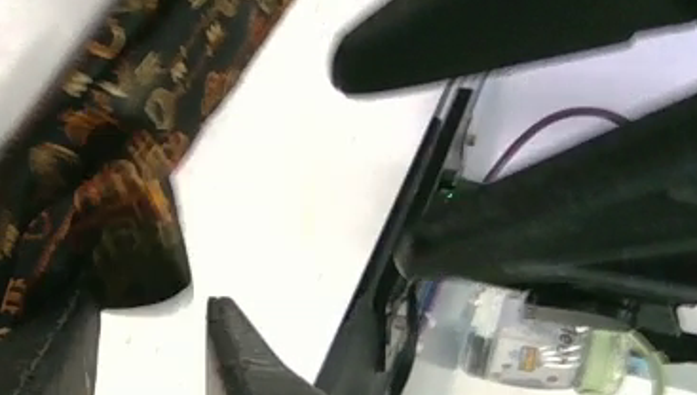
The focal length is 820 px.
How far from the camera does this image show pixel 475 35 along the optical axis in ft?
0.485

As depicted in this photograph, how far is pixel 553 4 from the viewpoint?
0.483 feet

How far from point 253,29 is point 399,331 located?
329 millimetres

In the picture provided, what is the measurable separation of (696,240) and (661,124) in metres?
0.036

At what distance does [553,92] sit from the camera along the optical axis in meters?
0.819

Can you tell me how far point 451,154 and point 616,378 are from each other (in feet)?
1.986

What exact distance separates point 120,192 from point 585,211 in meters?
0.071

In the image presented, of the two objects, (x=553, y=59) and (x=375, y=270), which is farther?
(x=375, y=270)

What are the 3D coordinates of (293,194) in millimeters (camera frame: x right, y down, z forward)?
(-20, -1, 285)

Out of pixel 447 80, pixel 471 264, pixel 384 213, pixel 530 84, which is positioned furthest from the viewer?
pixel 530 84

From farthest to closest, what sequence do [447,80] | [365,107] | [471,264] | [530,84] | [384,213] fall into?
[530,84] > [384,213] > [365,107] > [447,80] > [471,264]

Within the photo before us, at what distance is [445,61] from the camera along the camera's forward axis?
0.497 ft

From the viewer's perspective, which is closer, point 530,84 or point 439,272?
point 439,272

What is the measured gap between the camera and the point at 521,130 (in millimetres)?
831

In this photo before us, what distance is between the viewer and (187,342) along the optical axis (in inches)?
8.80

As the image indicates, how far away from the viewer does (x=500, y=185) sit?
0.125 meters

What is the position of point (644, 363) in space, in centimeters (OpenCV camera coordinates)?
(33.9, 19.6, 105.0)

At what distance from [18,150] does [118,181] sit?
0.059 ft

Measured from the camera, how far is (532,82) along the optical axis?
0.818 m

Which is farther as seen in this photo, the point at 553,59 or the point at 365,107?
the point at 365,107

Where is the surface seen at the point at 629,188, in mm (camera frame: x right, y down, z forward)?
(36, -1, 119)

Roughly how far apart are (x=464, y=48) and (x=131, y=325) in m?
0.098

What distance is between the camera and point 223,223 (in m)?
0.230
